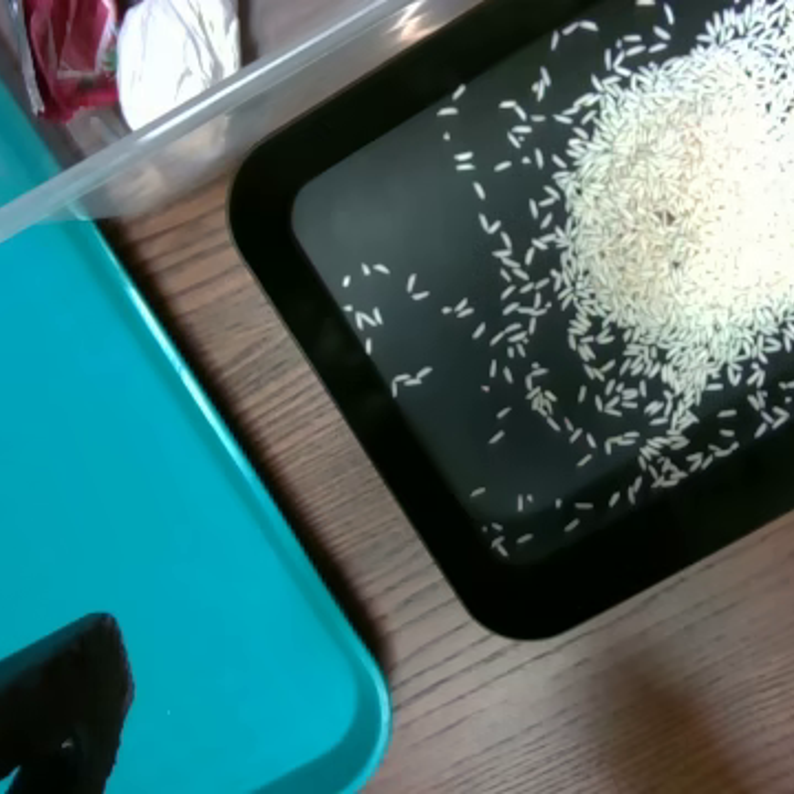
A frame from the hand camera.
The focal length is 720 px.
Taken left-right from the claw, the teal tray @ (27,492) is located 0.17 m to the left.
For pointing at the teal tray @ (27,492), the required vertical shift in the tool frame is down.
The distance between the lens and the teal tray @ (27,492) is 0.27 m.
